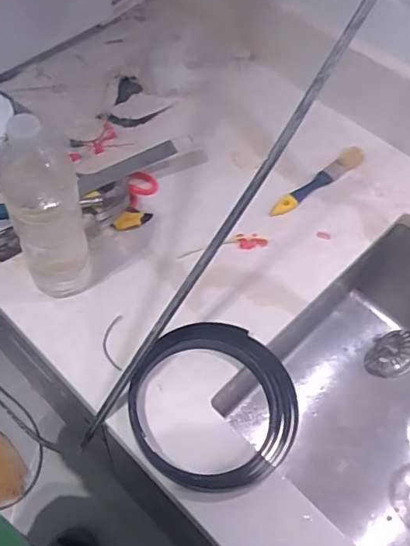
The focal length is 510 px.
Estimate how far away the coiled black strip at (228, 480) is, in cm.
58.7
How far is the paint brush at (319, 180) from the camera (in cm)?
75.0
